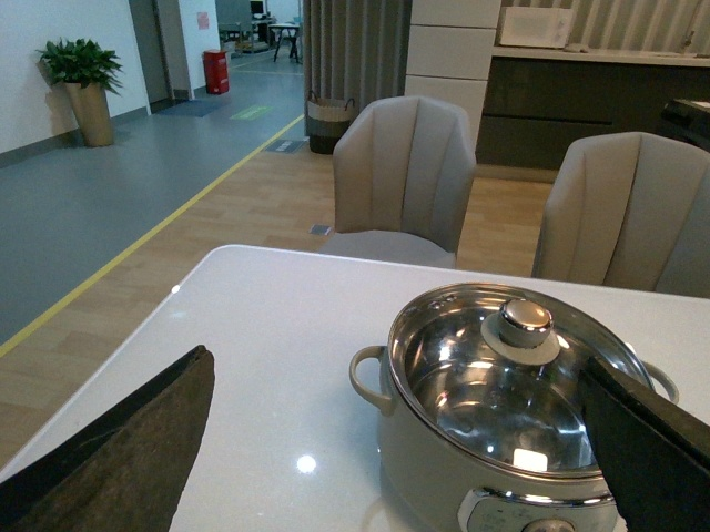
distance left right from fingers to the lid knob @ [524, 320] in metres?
0.137 m right or so.
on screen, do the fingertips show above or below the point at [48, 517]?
In the image, the fingertips are above the point at [48, 517].
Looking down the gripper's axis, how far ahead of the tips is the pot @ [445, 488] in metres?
Something like 0.138 m.
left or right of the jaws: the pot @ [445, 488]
Should be right.
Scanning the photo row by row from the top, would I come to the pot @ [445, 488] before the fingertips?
No.
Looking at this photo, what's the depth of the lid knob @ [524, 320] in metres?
0.378 m or so.
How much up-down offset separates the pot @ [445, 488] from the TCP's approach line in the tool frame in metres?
Around 0.249 m down, I think.
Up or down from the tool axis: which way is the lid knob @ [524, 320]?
It's down in the gripper's frame.
